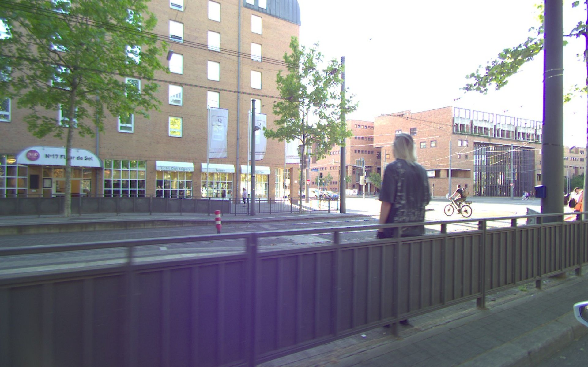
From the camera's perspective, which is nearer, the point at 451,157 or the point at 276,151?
the point at 276,151

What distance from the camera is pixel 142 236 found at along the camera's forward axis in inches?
367

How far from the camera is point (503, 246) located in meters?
3.73

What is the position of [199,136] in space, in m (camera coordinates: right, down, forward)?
(-9.05, -4.43, 28.12)

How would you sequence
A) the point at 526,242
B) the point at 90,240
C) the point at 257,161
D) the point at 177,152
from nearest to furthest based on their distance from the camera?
the point at 526,242, the point at 90,240, the point at 177,152, the point at 257,161

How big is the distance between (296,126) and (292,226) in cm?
947

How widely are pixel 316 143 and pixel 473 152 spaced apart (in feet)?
227

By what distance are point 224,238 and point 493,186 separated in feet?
264

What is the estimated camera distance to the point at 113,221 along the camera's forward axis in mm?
11198

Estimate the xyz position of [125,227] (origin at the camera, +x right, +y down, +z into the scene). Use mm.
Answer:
(-6371, 1511, 11261)

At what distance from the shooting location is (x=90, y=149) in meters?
23.9

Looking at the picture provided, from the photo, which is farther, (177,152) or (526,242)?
(177,152)

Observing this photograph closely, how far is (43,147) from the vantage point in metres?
20.3

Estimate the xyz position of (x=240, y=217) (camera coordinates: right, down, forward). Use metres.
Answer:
(-2.55, 1.41, 13.82)

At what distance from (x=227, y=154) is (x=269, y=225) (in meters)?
18.5

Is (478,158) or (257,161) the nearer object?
(257,161)

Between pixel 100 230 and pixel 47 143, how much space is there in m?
17.5

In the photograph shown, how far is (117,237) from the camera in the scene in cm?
909

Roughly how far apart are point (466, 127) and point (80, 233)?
260ft

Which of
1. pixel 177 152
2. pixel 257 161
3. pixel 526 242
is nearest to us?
pixel 526 242

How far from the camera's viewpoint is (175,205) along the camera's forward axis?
50.7ft

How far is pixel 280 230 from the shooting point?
35.5 feet

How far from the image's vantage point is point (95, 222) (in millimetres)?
10923
